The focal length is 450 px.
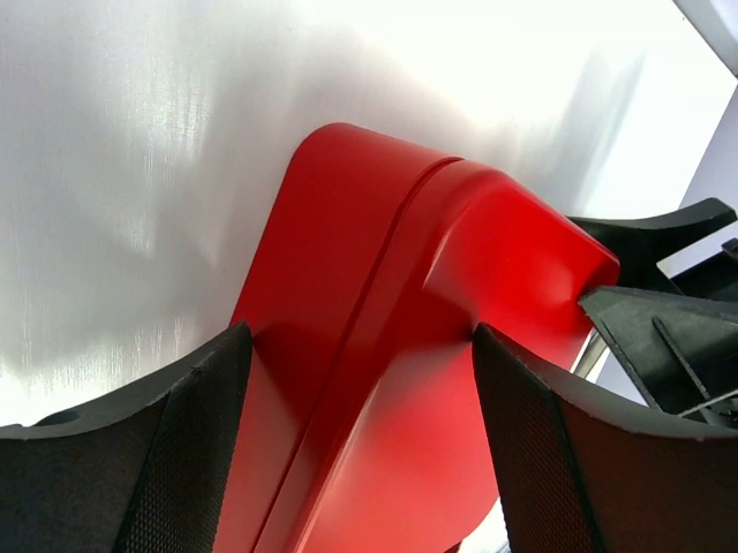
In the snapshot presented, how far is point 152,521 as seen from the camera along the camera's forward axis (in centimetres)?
8.0

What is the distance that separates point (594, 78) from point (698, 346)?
165mm

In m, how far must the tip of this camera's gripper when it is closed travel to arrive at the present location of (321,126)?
0.07

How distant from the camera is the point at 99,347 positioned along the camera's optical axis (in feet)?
0.43

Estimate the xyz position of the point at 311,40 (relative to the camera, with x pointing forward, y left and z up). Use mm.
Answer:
(137, 18, 73)

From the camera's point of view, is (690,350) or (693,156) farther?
(693,156)

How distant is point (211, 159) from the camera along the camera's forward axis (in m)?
0.13

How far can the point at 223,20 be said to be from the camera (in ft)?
0.39

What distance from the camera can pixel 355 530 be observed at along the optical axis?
14.8 centimetres

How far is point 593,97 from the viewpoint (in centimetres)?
27.7

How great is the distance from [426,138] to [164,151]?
0.11 meters

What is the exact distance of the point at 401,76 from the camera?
0.548 ft

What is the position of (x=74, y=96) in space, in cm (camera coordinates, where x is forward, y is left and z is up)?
(10.3, 6.8, 4.2)

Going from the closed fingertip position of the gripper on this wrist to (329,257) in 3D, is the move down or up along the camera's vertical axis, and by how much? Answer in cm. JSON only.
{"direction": "up", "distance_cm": 2.4}

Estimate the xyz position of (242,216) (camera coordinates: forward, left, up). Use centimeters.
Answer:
(14.6, 4.1, 2.0)

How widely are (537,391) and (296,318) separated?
7.0cm

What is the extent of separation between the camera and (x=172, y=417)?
8.8 centimetres

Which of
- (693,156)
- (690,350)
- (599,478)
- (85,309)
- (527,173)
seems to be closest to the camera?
(599,478)

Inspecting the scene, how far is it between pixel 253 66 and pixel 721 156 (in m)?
0.70

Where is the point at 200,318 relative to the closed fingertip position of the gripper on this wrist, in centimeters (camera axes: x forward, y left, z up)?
(0.1, 5.3, 0.5)

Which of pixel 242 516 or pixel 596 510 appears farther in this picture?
pixel 242 516

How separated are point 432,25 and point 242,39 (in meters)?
0.08

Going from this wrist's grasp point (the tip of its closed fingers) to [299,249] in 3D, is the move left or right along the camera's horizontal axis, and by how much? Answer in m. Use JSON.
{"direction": "left", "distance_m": 0.018}

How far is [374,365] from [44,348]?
0.292 ft

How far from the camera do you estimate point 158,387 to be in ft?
0.30

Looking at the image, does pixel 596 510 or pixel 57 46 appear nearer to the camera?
pixel 596 510

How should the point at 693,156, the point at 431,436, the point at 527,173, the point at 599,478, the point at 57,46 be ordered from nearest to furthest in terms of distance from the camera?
the point at 599,478 → the point at 57,46 → the point at 431,436 → the point at 527,173 → the point at 693,156
